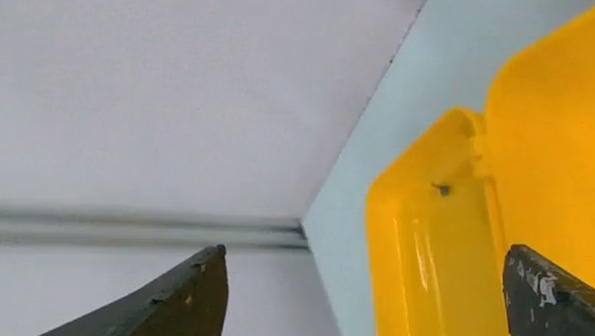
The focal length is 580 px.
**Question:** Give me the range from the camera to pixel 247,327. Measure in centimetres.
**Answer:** Approx. 58.5 cm

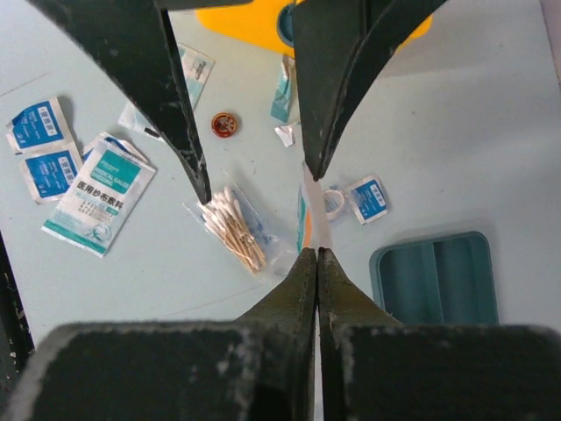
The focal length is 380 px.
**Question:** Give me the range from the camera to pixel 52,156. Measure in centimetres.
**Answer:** Approx. 37.7 cm

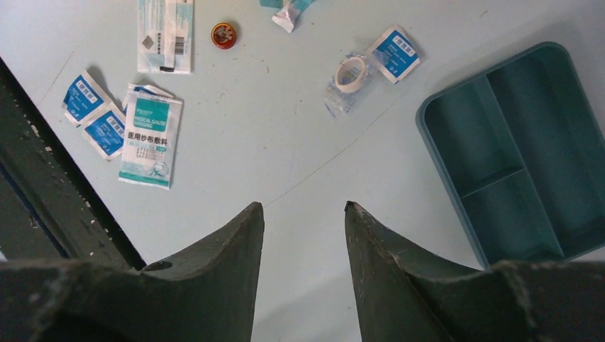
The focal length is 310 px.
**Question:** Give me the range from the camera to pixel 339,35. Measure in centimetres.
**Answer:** Approx. 32.6 cm

